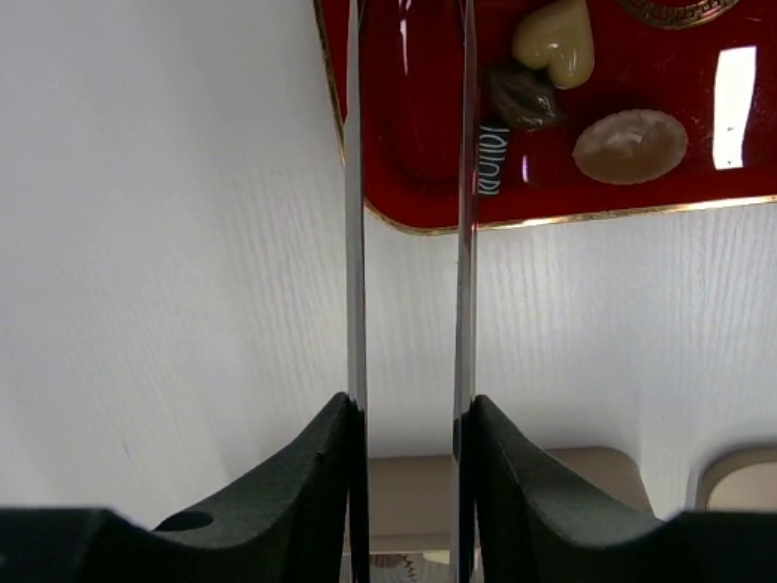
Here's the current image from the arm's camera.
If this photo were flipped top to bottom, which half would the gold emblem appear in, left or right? right
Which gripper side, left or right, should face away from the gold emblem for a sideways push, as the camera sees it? left
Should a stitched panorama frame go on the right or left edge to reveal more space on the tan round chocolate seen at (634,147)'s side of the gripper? right
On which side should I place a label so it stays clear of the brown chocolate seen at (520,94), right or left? left
